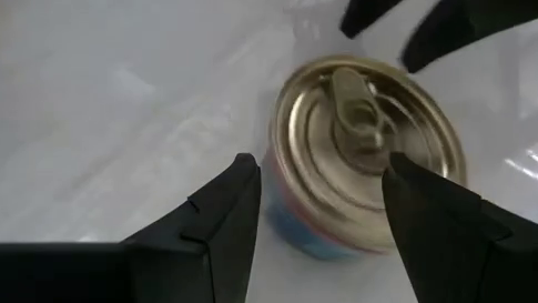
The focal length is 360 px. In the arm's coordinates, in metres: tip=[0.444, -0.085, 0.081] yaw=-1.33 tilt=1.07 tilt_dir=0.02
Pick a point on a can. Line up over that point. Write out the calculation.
Can: at (352, 91)
Spot straight below the gripper: (303, 191)
Gap right in the picture: about 0.020 m
Gap up in the picture: about 0.044 m
Picture right, in the arm's axes = (cos(yaw), sin(yaw)) = (cos(-1.33), sin(-1.33)) = (0.238, -0.971)
Picture up, in the arm's axes = (-sin(yaw), cos(yaw)) = (0.971, 0.238)
Move = gap right * picture right + gap up * picture up = 0.020 * (0.238, -0.971) + 0.044 * (0.971, 0.238) = (0.047, -0.009) m
Goal = tip + move = (0.444, -0.085) + (0.047, -0.009) = (0.491, -0.094) m
Distance to move = sqrt(0.047^2 + (-0.009)^2) = 0.048 m
Lined up already (within 0.02 m)? 0.048 >= 0.02, so no
